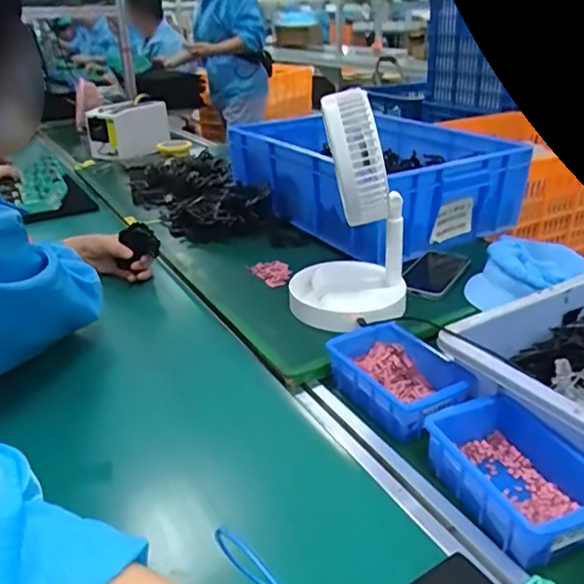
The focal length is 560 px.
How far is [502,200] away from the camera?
901 mm

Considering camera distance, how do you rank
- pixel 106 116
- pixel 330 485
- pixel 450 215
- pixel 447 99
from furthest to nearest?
pixel 447 99
pixel 106 116
pixel 330 485
pixel 450 215

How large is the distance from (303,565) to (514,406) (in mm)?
737

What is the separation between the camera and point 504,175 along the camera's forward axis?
87.4 centimetres

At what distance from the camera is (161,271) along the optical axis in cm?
88.3

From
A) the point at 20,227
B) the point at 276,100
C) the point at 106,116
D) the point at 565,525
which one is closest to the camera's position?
the point at 565,525

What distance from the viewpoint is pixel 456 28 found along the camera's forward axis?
1.564 metres

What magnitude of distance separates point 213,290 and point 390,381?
331mm

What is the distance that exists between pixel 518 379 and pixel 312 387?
22.7cm

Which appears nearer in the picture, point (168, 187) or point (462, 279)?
point (462, 279)

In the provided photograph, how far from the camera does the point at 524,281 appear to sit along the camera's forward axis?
71.1cm

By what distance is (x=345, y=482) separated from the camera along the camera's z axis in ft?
3.666

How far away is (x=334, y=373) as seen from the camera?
646mm

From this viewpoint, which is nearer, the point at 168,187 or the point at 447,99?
the point at 168,187

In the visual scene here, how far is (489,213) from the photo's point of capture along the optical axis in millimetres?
897

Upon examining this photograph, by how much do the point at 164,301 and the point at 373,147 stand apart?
1.529 ft

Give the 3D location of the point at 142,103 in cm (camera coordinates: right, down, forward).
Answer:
(-39.1, -49.4, 147.9)

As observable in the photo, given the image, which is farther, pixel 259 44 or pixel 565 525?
pixel 259 44

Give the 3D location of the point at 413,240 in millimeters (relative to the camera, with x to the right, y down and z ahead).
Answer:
(183, -77, 849)

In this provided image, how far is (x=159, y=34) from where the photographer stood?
6.956ft

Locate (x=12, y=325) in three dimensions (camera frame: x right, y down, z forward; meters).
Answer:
(-0.260, 0.031, 0.524)

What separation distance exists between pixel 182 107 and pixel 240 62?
27.2cm

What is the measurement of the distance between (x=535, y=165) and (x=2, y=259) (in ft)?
3.500
